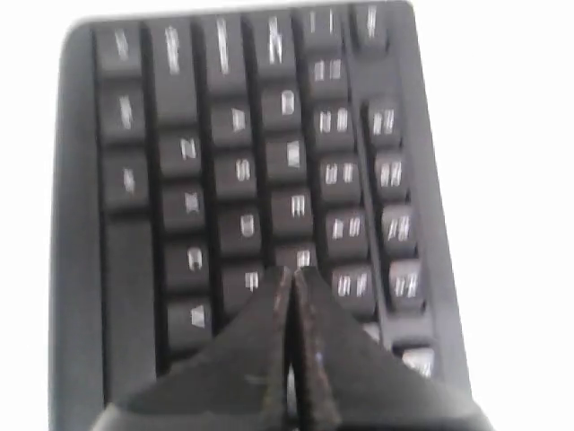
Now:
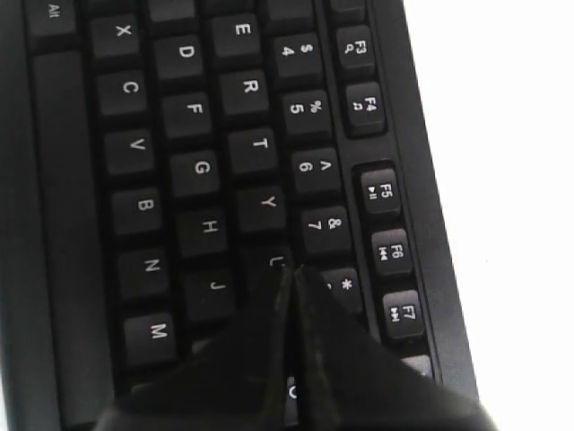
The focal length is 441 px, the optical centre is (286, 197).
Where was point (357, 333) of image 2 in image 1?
on the gripper
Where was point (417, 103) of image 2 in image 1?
[453, 280]
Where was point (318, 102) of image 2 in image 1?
[364, 277]
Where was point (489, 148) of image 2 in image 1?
[515, 312]
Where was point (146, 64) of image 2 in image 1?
[209, 233]
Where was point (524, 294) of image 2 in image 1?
out of view
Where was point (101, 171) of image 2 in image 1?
[161, 334]
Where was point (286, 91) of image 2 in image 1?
[334, 263]
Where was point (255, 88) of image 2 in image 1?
[306, 260]
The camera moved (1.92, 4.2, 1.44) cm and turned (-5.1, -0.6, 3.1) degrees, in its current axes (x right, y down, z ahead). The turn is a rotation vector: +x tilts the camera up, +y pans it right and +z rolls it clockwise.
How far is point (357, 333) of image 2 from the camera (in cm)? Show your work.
Match in image 1: it moves with the camera, so can't triangulate
Depth by eye ≈ 8.0 cm
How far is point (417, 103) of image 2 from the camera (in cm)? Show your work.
Match in image 1: (453, 280)
Lens distortion: small
With the camera's turn undone = (453, 280) rotated by (5.1, 0.6, -3.1) degrees = (459, 231)
Parallax in y = 231 - 103 = 128 px
Pixels from centre = 231 - 197 = 34 px
Depth = (focal length * move down - pixels from centre * move ahead) / parallax = (441 * 4.2 - 34 * 1.44) / 128 = (1852.2 - 48.96) / 128 = 1803.24 / 128 = 14.1 cm
